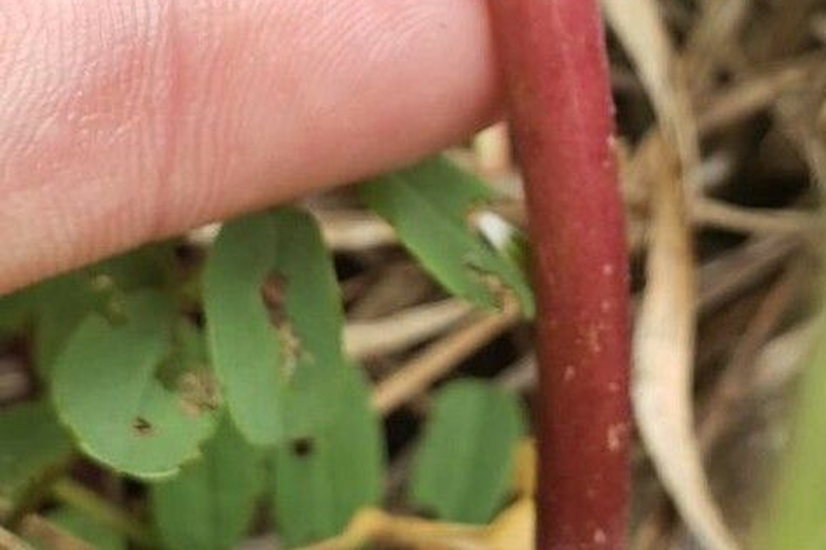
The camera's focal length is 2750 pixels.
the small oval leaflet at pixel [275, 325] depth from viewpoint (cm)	14
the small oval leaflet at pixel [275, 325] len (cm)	1
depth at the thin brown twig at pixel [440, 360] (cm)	16
